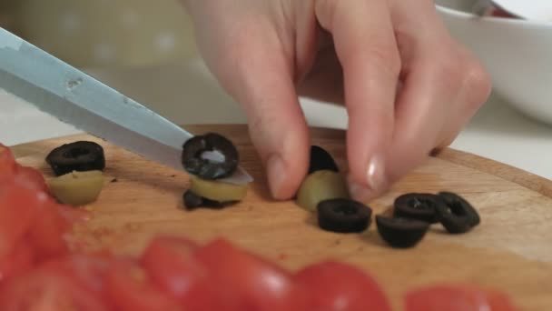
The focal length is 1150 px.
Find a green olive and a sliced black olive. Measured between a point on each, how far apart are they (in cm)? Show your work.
Green olive: pixel (217, 189), depth ≈ 32.1 cm
Sliced black olive: pixel (76, 157), depth ≈ 34.1 cm
Gap across the image ≈ 4.4 cm
Depth gap = 34.1 - 32.1 = 2.0 cm
Total distance = √(gap across the image² + depth gap²) = √(4.4² + 2.0²) = 4.8 cm
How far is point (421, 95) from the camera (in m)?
0.333
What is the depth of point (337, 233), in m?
0.312
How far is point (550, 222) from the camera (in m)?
0.324
